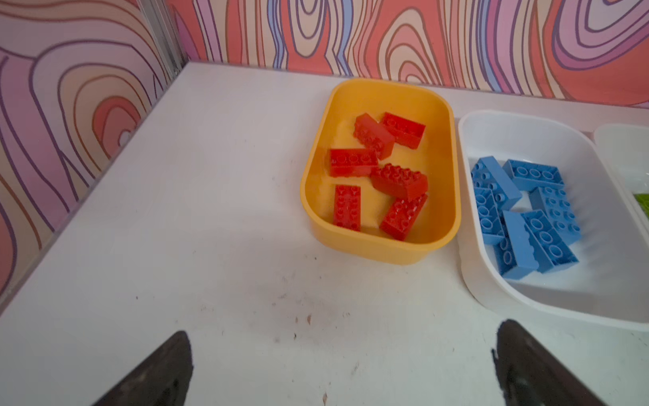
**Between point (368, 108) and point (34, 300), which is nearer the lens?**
Closer: point (34, 300)

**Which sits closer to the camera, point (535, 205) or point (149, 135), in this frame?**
Point (535, 205) is closer to the camera.

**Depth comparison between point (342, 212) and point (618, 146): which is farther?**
Point (618, 146) is further.

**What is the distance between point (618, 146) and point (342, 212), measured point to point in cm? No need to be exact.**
About 39 cm, straight-line.

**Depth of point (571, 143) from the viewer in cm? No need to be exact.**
I'd say 34 cm.

